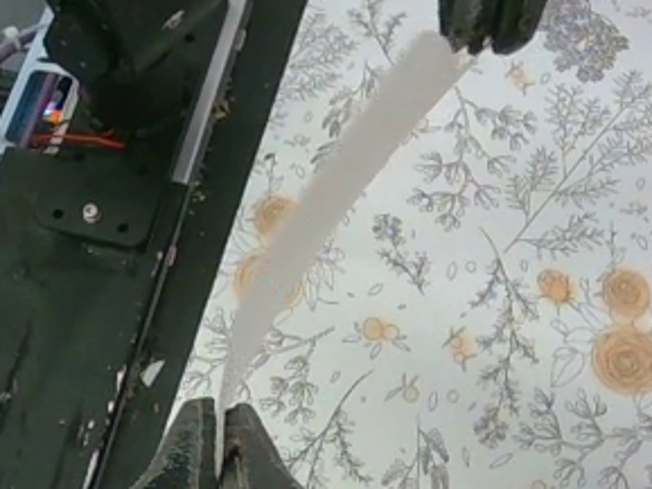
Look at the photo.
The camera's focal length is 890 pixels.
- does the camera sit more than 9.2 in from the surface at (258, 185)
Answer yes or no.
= yes
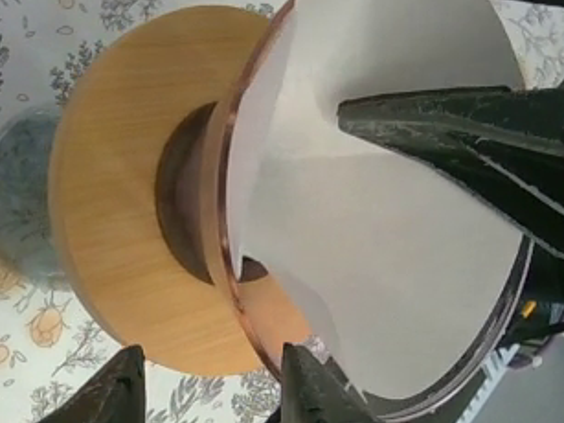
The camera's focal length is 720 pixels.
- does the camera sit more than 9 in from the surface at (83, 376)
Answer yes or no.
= yes
